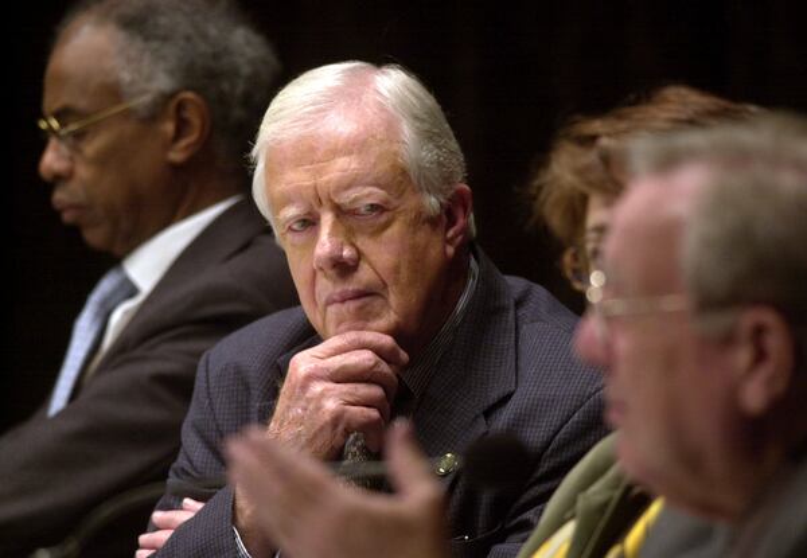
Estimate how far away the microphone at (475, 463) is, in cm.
287.1
